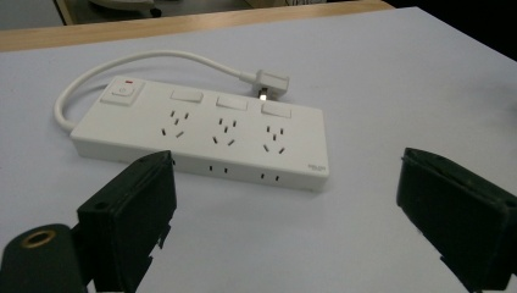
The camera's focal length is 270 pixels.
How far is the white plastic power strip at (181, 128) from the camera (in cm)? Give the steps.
Real size ≈ 21.2 cm
Edges: (86, 113), (326, 151)
Size in the image = √((326 − 86)² + (151 − 113)²) = 243 px
Depth = focal length × real size / size in the image = 270 × 21.2 / 243 = 23.6 cm
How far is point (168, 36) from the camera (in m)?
0.373
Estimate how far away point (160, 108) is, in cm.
24.3
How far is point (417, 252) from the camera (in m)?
0.213
